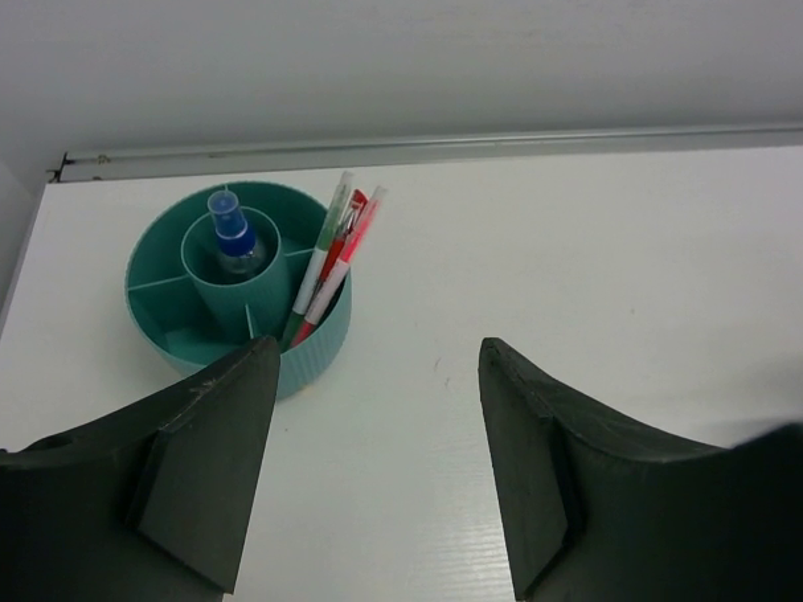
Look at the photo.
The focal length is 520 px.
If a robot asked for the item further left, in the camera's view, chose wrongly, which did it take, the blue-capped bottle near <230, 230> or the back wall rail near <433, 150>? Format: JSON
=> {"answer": "the back wall rail"}
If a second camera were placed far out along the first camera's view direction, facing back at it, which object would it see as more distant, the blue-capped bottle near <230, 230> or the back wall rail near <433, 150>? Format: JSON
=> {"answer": "the blue-capped bottle"}
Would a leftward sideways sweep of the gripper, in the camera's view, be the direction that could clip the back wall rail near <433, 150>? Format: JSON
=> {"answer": "no"}
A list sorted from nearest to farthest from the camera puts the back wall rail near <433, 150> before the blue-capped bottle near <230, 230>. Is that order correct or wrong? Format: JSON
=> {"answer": "wrong"}
